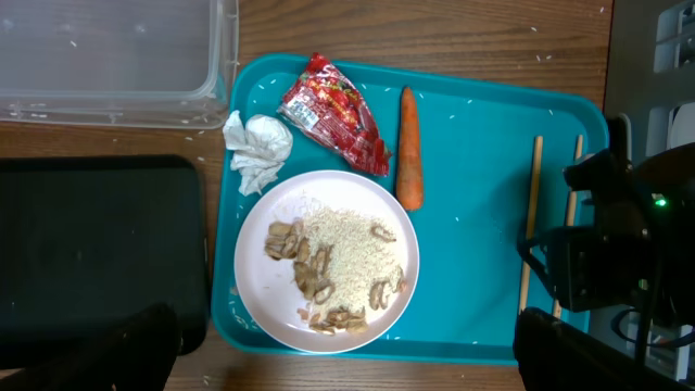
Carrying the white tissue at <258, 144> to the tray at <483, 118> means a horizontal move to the right in the frame.
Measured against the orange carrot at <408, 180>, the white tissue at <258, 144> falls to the left in the image.
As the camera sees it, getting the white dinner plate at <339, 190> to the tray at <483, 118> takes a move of 15.9 cm to the right, 8.0 cm up and 2.6 cm forward.
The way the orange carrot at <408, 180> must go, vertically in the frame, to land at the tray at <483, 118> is up.
